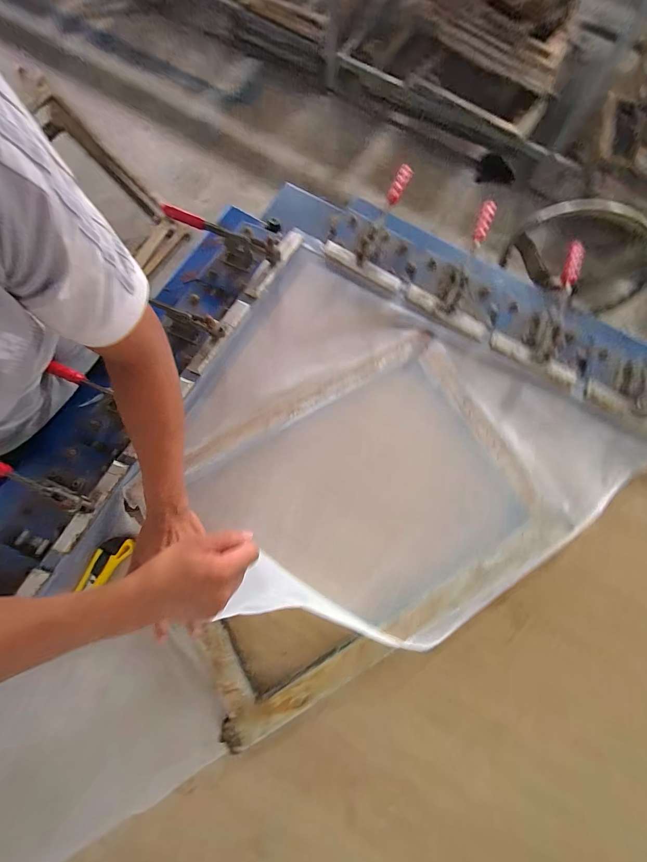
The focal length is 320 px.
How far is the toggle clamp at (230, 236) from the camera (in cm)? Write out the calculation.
Endpoints: (161, 203), (280, 256)
Real size ≈ 22.5 cm
Size in the image = sqrt((280 - 161)^2 + (256 - 203)^2) = 130 px
Distance = focal length * real size / size in the image = 320 * 22.5 / 130 = 55.4 cm
